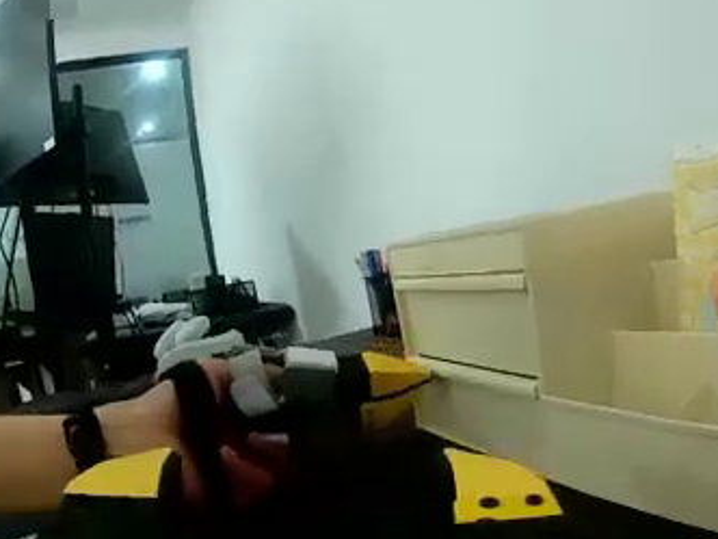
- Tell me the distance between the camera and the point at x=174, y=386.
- approx. 9.6 inches
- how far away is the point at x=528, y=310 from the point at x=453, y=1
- approx. 21.1 inches
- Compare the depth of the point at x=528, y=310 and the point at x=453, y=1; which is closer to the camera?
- the point at x=528, y=310
